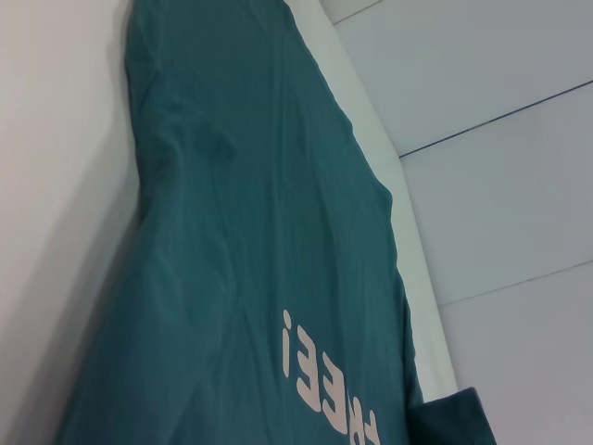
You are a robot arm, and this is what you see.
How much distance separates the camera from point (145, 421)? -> 7.1 inches
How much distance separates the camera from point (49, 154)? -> 8.7 inches
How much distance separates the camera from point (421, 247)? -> 45.3 inches
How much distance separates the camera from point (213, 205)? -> 12.8 inches
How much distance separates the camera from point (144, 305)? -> 8.0 inches
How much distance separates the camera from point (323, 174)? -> 23.6 inches
